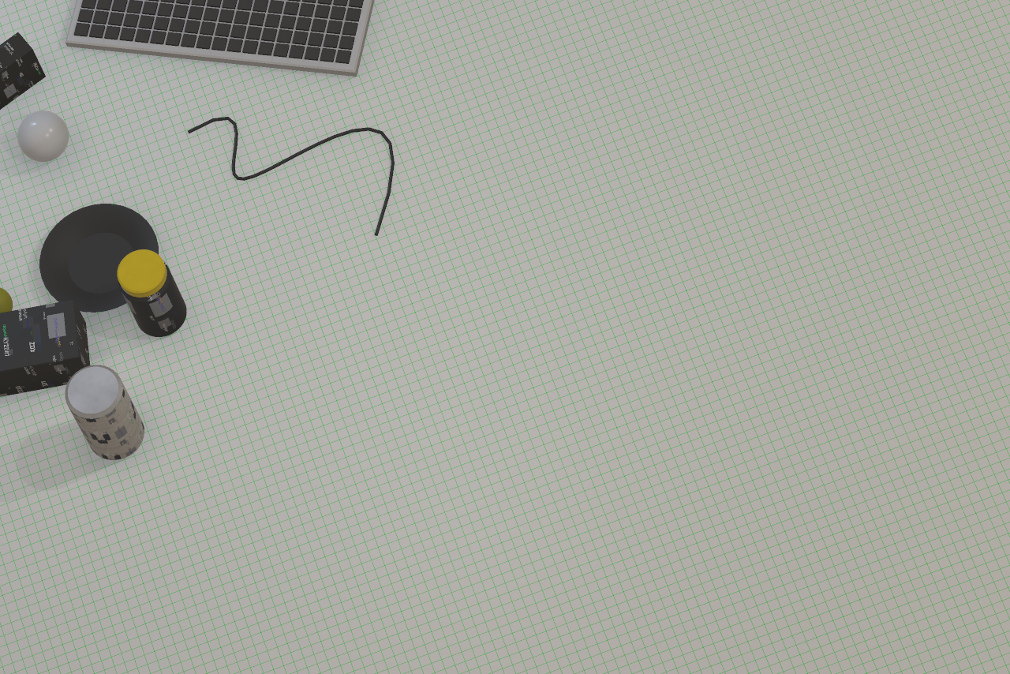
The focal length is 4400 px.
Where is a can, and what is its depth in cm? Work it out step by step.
Location: (104, 412)
Opposite edges: (79, 425), (130, 399)
Span in the image = √((130 - 79)² + (425 - 399)²) = 57 px
Physical span ≈ 6.5 cm
Distance from the camera = focal length × physical span / span in the image = 4400 × 6.5 / 57 = 501.8 cm
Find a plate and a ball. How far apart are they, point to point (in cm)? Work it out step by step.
Plate: pixel (92, 254), depth ≈ 512.1 cm
Ball: pixel (43, 136), depth ≈ 513.9 cm
Difference across the image ≈ 15.1 cm
Depth difference = 513.9 - 512.1 = 1.8 cm
Straight-line distance = √(difference across the image² + depth difference²) = √(15.1² + 1.8²) = 15.2 cm
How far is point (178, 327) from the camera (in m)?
5.06
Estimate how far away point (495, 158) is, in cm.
510.6
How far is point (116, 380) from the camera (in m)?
4.91
